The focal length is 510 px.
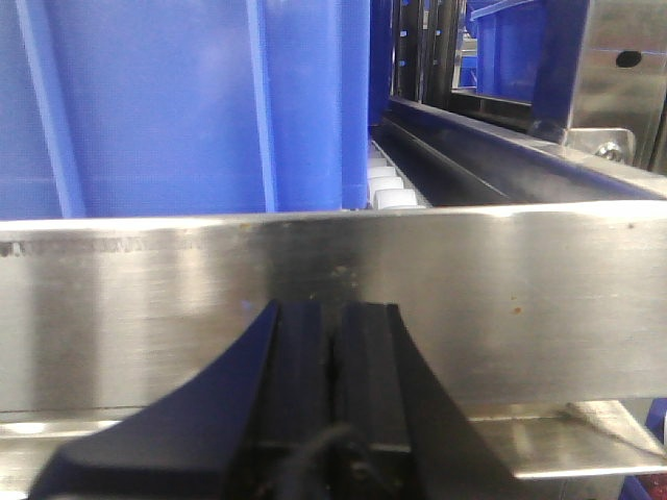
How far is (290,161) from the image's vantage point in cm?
20.3

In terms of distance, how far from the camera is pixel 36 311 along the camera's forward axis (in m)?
0.17

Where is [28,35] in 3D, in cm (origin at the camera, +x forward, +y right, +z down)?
(16.2, -9.1, -6.0)

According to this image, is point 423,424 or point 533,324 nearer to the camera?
point 423,424

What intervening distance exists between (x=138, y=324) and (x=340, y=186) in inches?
3.80

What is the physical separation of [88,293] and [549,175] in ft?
0.66

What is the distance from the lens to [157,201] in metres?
0.20

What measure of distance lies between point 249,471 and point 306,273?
10.8 centimetres

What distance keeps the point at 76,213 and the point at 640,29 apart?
264 millimetres

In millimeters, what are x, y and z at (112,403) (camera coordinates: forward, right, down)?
(184, -74, 63)

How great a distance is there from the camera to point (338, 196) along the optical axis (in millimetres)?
215

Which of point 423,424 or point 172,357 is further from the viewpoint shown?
point 172,357

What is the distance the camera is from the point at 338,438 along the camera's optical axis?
0.07 m

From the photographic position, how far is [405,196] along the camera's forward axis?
1.128 ft

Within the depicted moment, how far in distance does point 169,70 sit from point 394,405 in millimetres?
142

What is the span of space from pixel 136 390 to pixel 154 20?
126 millimetres

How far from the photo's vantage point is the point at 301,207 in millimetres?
211

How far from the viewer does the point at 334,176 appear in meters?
0.21

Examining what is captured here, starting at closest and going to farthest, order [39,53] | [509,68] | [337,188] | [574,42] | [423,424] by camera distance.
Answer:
[423,424] < [39,53] < [337,188] < [574,42] < [509,68]

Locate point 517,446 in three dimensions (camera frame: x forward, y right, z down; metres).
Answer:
(0.201, 0.076, 0.085)

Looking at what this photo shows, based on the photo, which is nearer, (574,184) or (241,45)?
(241,45)

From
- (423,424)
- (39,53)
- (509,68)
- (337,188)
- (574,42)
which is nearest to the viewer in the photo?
(423,424)

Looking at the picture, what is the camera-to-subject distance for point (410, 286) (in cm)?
17.2
